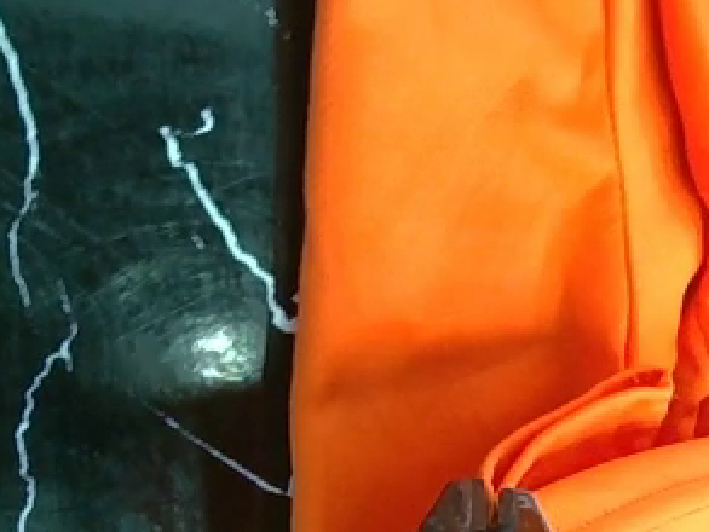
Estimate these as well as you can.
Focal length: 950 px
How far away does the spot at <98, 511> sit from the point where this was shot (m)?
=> 0.166 m
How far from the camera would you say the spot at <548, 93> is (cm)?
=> 22.0 cm
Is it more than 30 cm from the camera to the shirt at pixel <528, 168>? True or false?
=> false
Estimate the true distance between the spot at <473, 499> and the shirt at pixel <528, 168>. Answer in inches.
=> 4.1 in
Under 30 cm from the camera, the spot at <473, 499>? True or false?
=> true
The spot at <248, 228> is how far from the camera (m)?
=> 0.182 m
